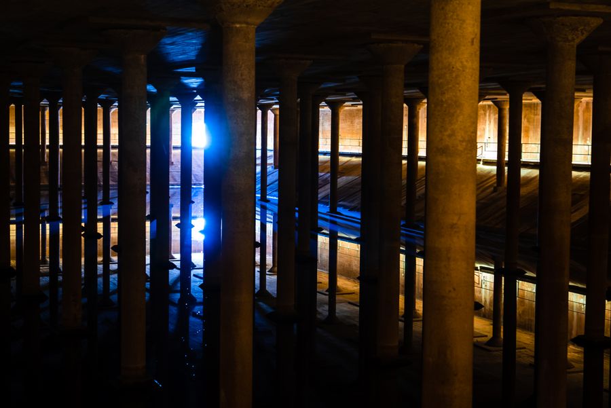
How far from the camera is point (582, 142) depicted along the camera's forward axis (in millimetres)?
29906

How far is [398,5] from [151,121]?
15249 millimetres

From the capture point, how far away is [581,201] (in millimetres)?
25484

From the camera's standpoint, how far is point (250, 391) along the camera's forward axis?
9367mm

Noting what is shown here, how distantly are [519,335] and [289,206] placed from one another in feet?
21.4

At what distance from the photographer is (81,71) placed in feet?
47.5

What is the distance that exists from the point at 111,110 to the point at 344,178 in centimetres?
1735

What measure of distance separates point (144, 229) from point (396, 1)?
212 inches

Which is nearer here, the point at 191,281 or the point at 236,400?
the point at 236,400

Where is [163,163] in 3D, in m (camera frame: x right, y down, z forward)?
(-4.36, -1.23, 23.17)

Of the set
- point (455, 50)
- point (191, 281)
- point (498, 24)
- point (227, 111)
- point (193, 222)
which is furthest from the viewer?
point (193, 222)

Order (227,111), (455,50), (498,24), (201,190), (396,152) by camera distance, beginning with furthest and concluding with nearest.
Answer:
(201,190), (396,152), (498,24), (227,111), (455,50)

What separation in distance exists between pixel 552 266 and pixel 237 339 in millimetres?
5102

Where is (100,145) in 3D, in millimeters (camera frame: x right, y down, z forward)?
(-13150, -3738, 48125)

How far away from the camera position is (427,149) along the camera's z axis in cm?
587

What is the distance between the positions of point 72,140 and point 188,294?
633cm

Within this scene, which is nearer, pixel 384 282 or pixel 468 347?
pixel 468 347

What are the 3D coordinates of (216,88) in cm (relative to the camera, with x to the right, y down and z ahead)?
(-237, -309, 2014)

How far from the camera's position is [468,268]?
5840mm

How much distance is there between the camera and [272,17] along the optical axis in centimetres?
1151

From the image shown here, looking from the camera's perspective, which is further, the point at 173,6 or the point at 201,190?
the point at 201,190

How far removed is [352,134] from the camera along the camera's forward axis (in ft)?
138

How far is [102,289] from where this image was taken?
19.9 meters
